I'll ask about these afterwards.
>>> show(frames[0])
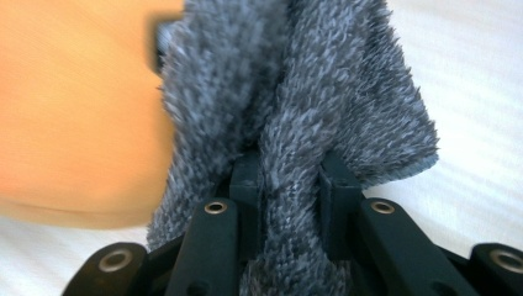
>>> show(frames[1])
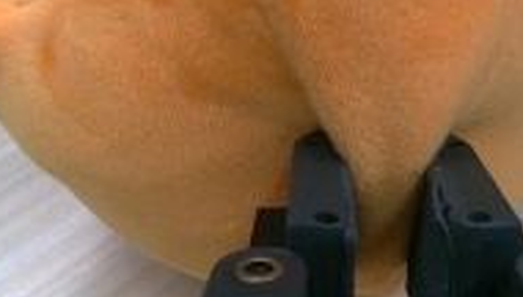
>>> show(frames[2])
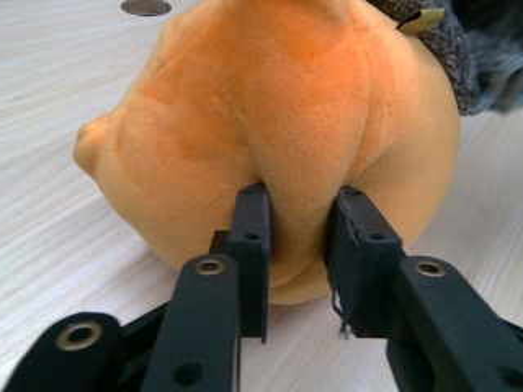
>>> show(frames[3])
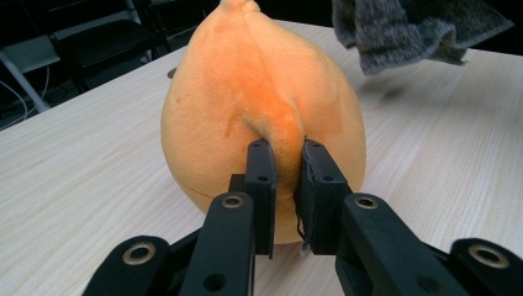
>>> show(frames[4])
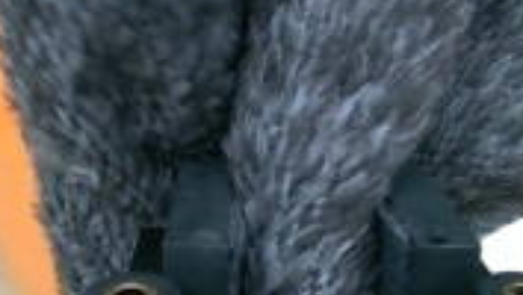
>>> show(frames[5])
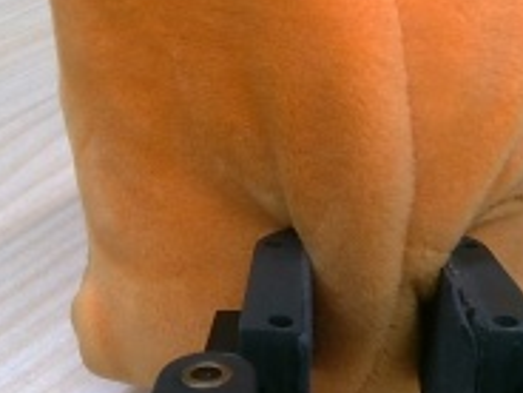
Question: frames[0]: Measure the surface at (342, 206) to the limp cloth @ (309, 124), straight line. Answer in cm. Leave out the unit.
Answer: 3

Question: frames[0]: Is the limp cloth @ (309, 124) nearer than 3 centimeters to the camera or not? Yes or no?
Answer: No.

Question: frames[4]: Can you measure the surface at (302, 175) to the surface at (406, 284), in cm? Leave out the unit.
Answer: 2

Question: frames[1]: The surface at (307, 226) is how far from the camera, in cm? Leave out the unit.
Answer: 7

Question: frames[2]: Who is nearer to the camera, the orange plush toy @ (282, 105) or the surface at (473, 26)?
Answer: orange plush toy @ (282, 105)

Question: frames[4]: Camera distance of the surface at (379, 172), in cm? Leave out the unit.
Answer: 8

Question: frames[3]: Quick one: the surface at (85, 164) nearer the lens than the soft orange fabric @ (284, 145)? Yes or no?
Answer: No.

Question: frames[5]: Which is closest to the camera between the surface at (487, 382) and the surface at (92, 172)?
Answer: surface at (487, 382)

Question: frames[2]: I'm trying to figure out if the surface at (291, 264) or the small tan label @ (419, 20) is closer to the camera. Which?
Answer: surface at (291, 264)

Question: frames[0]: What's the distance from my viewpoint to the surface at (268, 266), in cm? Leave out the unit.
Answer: 8

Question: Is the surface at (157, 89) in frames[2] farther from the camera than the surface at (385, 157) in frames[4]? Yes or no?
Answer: Yes.

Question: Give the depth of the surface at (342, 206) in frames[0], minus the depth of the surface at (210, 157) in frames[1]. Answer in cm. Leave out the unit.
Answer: -3

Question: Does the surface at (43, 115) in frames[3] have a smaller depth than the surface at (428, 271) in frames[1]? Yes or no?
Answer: No.

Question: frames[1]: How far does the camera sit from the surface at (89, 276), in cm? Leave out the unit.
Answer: 17

